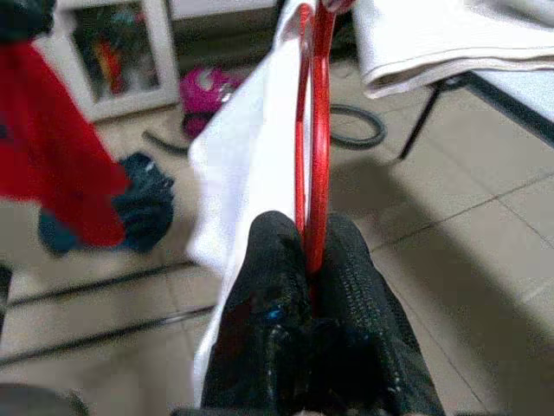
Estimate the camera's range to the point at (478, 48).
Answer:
287 mm.
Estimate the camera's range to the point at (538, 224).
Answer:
1058 mm.
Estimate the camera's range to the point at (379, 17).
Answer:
330 mm.
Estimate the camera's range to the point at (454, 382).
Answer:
799 mm.
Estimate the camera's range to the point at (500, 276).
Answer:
951 mm.
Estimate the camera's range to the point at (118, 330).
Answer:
827 mm.
